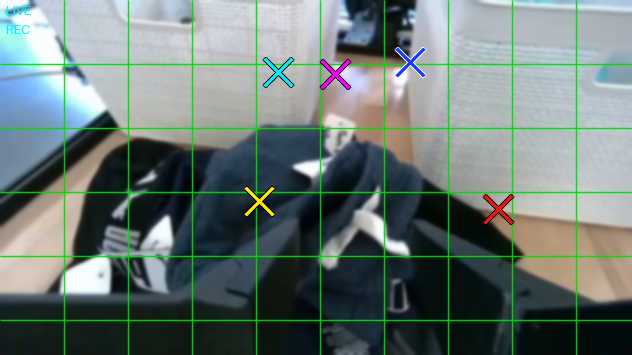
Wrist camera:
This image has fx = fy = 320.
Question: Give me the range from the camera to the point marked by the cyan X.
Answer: 32.5cm.

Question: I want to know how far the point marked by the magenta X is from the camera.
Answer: 59.0cm.

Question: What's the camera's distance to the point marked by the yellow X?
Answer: 19.7cm.

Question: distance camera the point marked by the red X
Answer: 35.0cm.

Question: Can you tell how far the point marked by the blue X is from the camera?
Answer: 48.9cm.

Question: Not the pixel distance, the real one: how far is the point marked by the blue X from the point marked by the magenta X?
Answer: 15.0cm.

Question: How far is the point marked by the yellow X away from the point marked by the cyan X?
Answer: 17.8cm.

